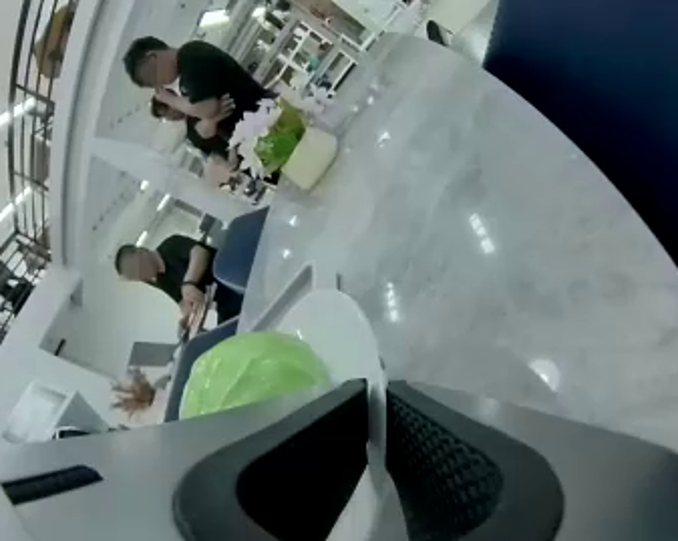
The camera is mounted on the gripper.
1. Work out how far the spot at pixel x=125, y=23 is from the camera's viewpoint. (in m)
1.8 m
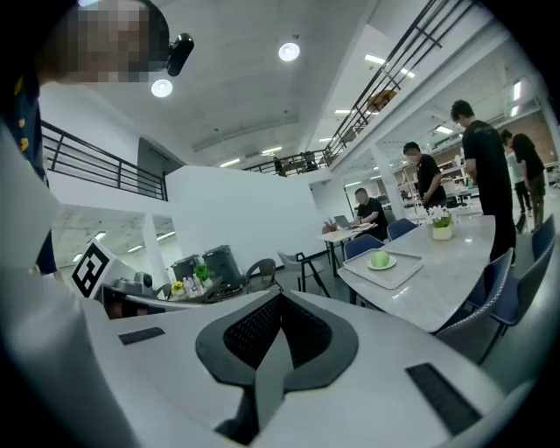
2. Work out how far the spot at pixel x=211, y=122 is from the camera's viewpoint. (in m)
4.4 m
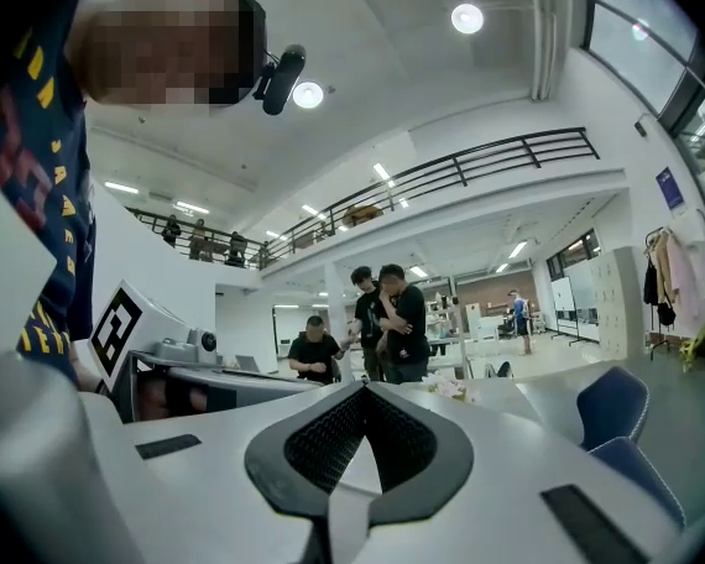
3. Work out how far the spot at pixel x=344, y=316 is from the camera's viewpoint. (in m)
3.4 m
